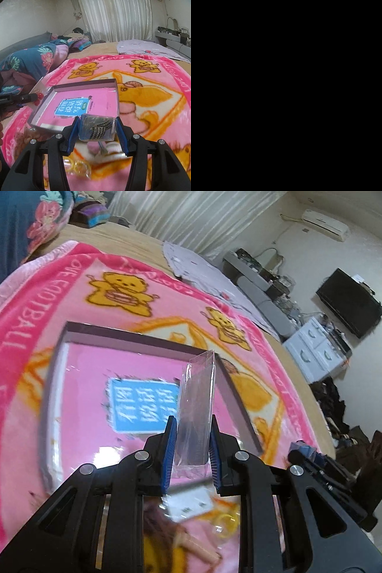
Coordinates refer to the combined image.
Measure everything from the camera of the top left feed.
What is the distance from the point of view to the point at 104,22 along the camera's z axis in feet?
6.22

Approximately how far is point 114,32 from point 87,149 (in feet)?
8.91

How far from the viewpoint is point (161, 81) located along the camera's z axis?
32.2 cm

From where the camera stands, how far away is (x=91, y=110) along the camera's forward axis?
0.28 m

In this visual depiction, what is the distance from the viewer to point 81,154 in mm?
175

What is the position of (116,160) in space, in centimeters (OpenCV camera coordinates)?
(4.4, 13.8, 14.9)

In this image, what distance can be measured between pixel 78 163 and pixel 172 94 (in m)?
0.38

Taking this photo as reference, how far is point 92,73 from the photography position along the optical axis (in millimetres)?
487

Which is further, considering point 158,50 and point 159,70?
point 158,50

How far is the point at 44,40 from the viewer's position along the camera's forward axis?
55.37 inches

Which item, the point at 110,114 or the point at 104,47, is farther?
the point at 104,47

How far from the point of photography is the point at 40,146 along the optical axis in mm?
63

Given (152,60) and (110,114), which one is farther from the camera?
(152,60)

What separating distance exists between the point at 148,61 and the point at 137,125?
48.6 centimetres

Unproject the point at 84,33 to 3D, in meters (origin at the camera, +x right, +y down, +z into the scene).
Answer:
(-0.330, -1.770, 2.125)

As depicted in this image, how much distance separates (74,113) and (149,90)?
0.931 ft

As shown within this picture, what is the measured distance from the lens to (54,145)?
61mm
